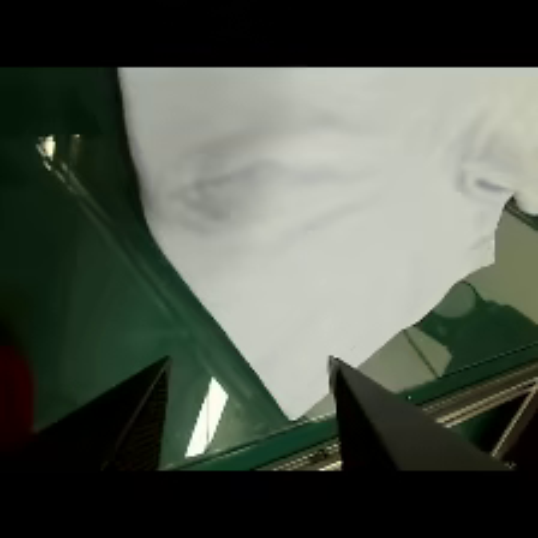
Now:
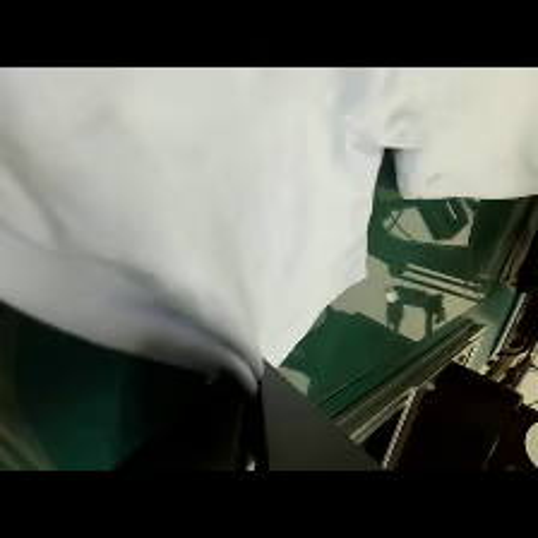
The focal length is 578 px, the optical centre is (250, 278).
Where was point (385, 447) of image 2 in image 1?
[505, 424]
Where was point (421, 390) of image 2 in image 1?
out of view
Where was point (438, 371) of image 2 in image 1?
out of view
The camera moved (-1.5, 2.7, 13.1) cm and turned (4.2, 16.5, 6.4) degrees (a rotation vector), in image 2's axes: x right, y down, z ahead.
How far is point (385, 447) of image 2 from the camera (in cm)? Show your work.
Match in image 1: (505, 424)
Lens distortion: small
Corrected for the turn = (505, 424) rotated by (-4.2, -16.5, -6.4) degrees = (343, 437)
Disparity in x = 343 - 385 = -42 px
Pixels from centre = 343 - 250 = 93 px
Depth = (focal length × move right - pixels from centre × move ahead) / disparity = (578 × (-1.5) - 93 × 13.1) / (-42) = (-867 - 1218.3) / (-42) = -2085.3 / (-42) = 49.7 cm
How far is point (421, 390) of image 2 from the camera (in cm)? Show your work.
Match in image 1: out of view, so can't triangulate
Depth ≈ 50.1 cm
